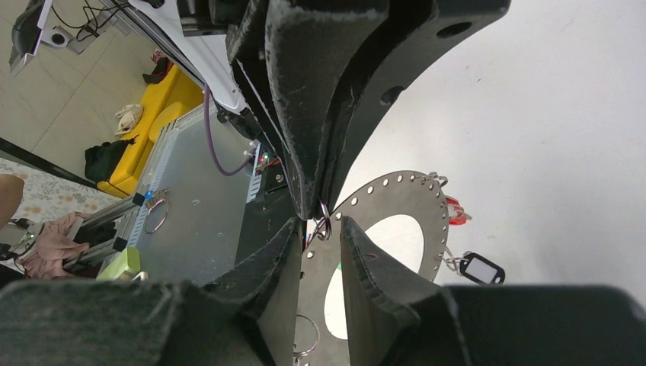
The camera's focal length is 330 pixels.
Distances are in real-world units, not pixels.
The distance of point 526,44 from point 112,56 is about 3.405 meters.
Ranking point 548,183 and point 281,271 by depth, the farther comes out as point 548,183.
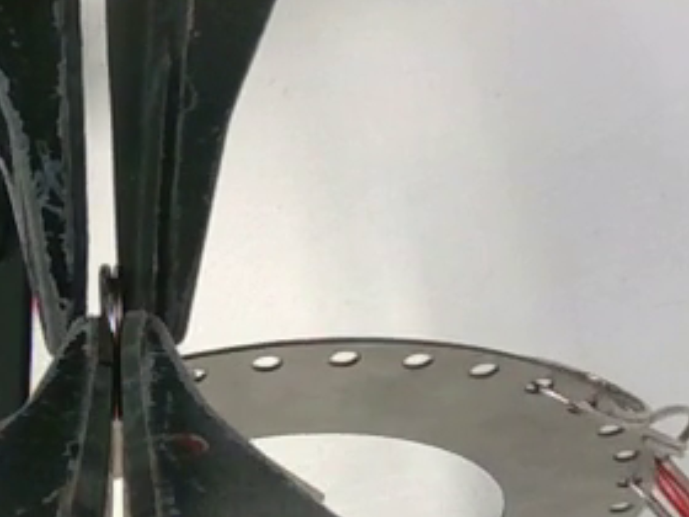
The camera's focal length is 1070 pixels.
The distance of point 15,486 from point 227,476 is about 0.018 meters.
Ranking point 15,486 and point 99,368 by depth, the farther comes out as point 99,368.
